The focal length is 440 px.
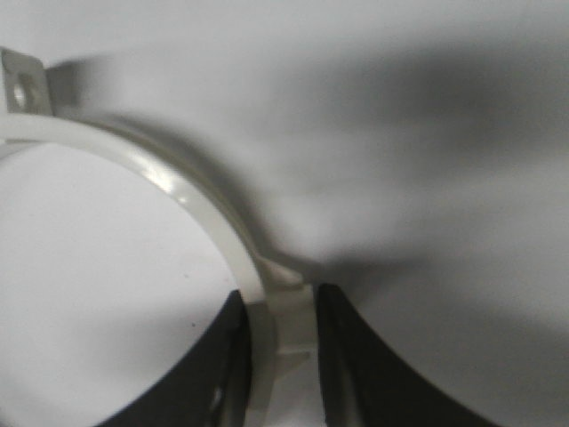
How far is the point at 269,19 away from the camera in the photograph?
114mm

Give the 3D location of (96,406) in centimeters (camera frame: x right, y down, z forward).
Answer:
(-5.8, 6.3, 13.7)

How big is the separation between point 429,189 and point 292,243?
39 millimetres

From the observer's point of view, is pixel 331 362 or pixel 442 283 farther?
pixel 442 283

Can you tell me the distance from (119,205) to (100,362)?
0.050 m

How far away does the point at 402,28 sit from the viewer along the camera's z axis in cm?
11.0

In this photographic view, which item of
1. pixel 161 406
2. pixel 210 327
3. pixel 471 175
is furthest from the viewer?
pixel 471 175

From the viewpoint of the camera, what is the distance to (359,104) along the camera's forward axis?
0.374ft

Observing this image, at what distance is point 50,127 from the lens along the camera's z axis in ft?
0.333

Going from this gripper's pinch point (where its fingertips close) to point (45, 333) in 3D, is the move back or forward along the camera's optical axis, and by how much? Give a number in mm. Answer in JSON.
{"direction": "forward", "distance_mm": 20}

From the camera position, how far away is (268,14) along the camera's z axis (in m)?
0.114

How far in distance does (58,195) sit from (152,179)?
0.045m

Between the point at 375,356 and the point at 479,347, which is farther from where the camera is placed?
the point at 479,347

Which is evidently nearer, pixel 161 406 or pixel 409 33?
pixel 161 406

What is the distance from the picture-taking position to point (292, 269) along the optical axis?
122 millimetres

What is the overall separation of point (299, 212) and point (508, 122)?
57mm

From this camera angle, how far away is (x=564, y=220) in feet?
0.367

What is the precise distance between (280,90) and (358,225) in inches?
1.64

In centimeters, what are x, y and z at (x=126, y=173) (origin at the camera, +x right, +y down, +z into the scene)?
(-4.4, -0.8, 12.4)

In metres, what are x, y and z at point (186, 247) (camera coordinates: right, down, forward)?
(-0.027, 0.013, 0.126)

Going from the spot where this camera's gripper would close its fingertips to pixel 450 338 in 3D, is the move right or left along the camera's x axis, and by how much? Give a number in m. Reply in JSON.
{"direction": "right", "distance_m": 0.043}

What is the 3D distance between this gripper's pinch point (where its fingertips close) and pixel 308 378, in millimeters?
21

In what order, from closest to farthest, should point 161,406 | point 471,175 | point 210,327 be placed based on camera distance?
point 161,406, point 210,327, point 471,175

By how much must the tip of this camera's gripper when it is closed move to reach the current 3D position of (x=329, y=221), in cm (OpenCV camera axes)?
(1.0, -2.7, 0.3)

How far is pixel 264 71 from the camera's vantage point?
116 mm

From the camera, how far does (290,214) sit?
12.0 cm

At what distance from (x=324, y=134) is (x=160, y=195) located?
1.94 inches
